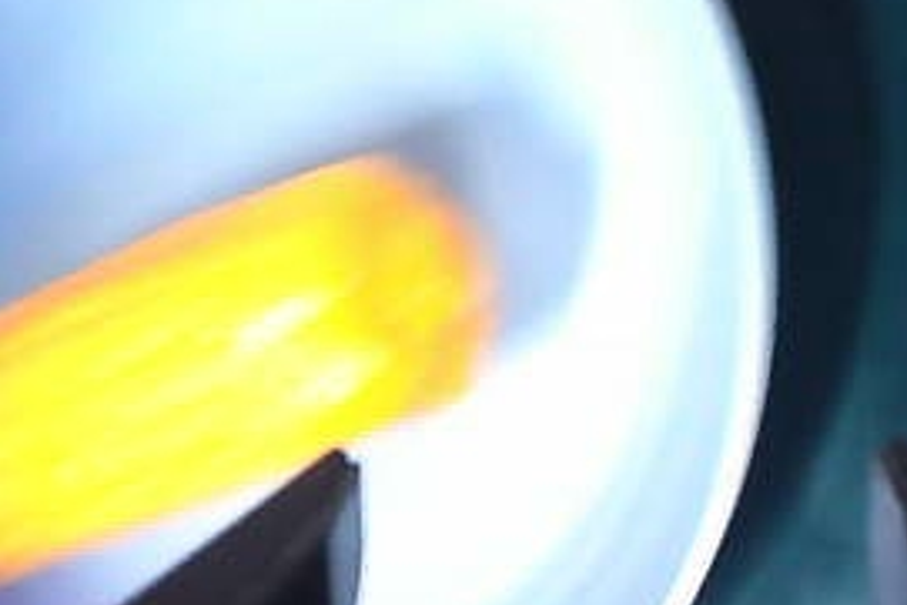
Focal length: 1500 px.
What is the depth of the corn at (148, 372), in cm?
23.6
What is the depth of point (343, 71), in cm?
27.0
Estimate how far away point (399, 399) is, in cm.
22.2
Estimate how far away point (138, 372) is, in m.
0.234
